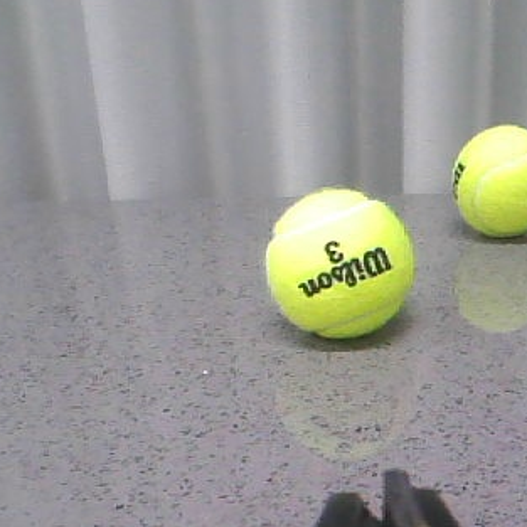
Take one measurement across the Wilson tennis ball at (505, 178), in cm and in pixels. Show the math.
True span ≈ 6.9 cm
Opposite edges: (505, 125), (505, 236)
Span in pixels = 236 - 125 = 111 px
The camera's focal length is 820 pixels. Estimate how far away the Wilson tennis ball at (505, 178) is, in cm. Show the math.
Depth = focal length * true span / span in pixels = 820 * 6.9 / 111 = 51.0 cm
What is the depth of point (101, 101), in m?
0.625
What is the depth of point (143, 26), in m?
0.608
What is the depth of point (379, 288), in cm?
36.7
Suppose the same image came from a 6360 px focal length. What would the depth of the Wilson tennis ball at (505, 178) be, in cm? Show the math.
Depth = focal length * true span / span in pixels = 6360 * 6.9 / 111 = 395.4 cm
